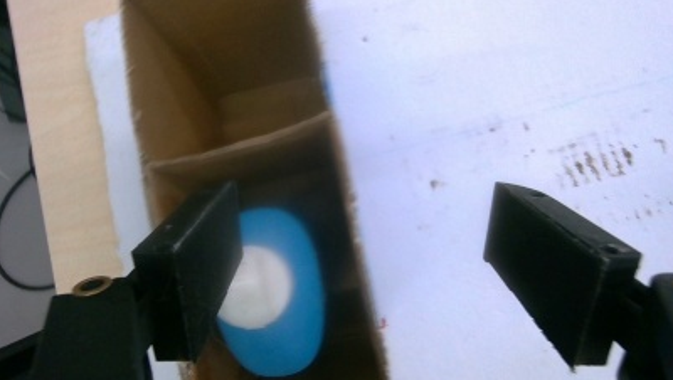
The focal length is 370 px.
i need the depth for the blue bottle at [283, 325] 151 millimetres
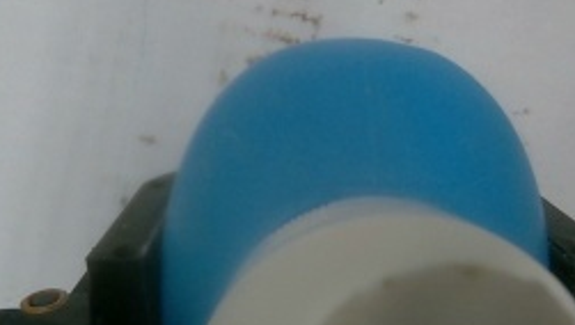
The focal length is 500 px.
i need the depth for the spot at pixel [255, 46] 228 millimetres
